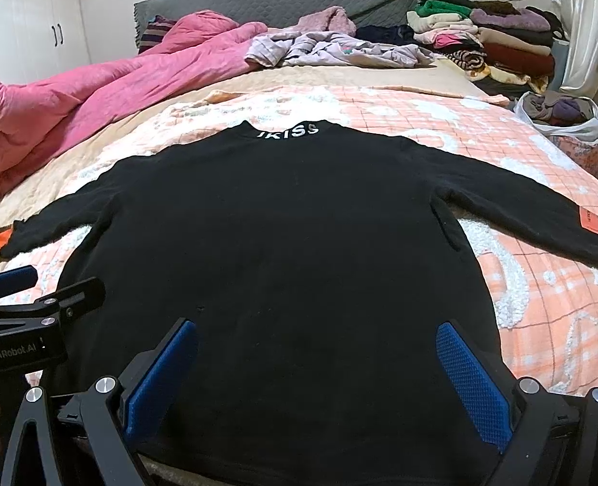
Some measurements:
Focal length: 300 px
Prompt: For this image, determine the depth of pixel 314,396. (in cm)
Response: The depth is 17.4cm.

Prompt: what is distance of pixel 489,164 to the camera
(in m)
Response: Roughly 0.339m.

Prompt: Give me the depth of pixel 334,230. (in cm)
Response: I'd say 27.0cm.

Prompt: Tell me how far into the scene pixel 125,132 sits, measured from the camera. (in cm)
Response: 64.4cm.

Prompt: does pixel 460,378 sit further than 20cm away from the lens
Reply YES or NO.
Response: NO

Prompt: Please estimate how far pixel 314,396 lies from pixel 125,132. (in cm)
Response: That's roughly 76.9cm.

